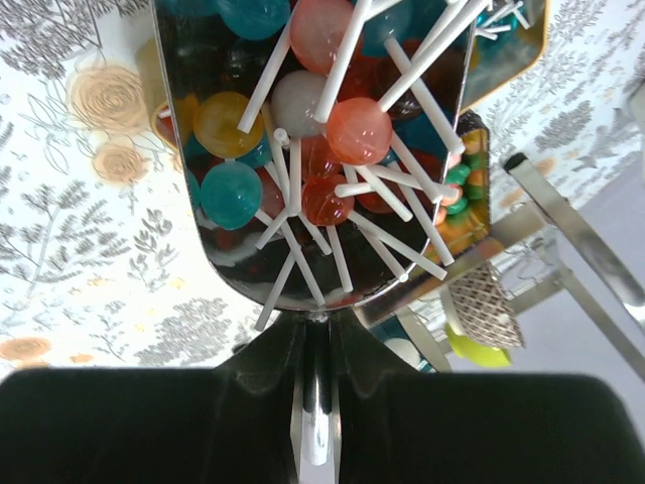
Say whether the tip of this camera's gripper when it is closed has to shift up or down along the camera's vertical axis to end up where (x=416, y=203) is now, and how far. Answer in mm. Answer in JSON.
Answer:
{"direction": "up", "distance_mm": 30}

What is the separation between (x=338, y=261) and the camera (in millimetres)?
112

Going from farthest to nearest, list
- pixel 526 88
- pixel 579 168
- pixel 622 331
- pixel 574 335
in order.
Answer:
1. pixel 574 335
2. pixel 622 331
3. pixel 579 168
4. pixel 526 88

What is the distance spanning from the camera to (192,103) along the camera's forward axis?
0.090m

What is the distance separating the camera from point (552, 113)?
35.5 cm

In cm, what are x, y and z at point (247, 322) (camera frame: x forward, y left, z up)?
(45.4, 8.7, -8.7)

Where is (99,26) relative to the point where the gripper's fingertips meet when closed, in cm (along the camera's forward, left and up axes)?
(2.6, 9.9, 11.8)

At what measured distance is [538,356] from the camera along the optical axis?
0.621m

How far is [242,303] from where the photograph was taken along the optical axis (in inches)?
16.37

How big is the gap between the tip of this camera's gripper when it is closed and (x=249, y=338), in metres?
0.364

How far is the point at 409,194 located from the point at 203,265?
27.5cm

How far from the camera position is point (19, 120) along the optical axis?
19.4 cm

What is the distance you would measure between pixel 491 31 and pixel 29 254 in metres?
0.324

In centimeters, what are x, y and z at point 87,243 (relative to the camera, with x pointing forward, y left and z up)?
(27.3, 16.4, 0.2)

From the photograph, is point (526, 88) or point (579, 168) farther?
point (579, 168)

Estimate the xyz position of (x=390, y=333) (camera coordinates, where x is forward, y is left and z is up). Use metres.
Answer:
(0.424, -0.072, -0.093)

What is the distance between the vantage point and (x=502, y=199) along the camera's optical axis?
0.448 m

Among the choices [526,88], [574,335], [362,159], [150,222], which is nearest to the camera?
[362,159]

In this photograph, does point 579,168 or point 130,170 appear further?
point 579,168

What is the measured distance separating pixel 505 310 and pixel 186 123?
36.3 cm

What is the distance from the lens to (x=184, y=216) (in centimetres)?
28.7

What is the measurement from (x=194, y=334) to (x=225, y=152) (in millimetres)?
375

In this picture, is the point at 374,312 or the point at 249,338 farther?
the point at 249,338

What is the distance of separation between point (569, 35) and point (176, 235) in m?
0.327

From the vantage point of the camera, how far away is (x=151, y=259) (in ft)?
1.020

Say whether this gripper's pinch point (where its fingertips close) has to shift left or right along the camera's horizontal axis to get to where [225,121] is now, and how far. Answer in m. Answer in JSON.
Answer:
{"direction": "left", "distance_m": 0.022}

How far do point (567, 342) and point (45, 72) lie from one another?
67.8 cm
